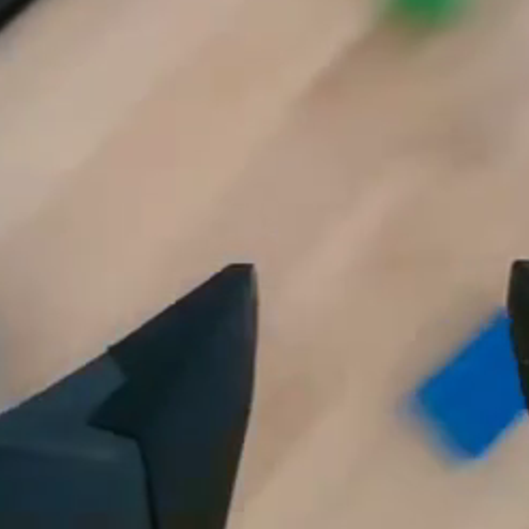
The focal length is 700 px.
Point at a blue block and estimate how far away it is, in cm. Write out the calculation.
Location: (472, 403)
Endpoints: (452, 356), (514, 421)
Apparent span = sqrt((514 - 452)^2 + (421 - 356)^2) = 90 px
Real span ≈ 3.3 cm
Distance from the camera = focal length * real span / apparent span = 700 * 3.3 / 90 = 25.7 cm
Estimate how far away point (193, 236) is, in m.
0.283
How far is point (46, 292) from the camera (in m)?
0.271
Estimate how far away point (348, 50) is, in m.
0.308
